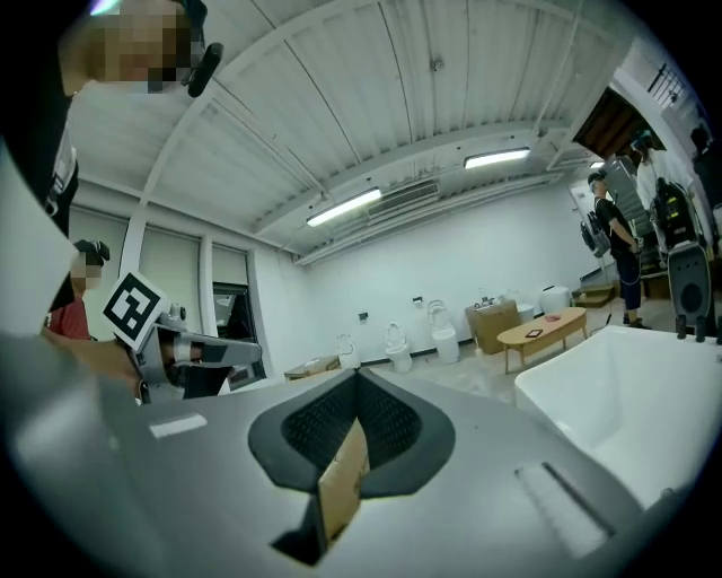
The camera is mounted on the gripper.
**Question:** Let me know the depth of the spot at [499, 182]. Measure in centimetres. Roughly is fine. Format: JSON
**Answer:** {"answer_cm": 265}

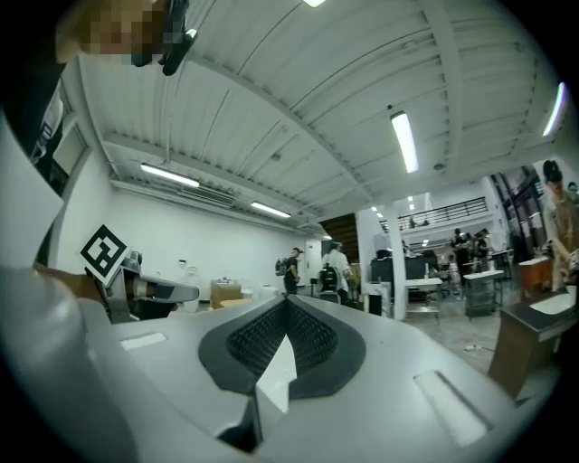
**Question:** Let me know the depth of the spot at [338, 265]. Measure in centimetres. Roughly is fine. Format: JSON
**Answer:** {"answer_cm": 182}

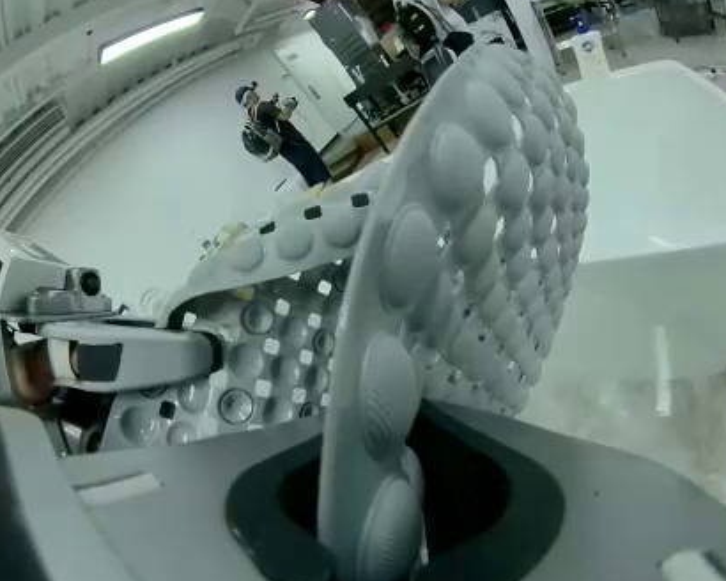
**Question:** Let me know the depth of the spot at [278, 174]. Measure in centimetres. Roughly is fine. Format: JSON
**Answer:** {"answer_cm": 386}

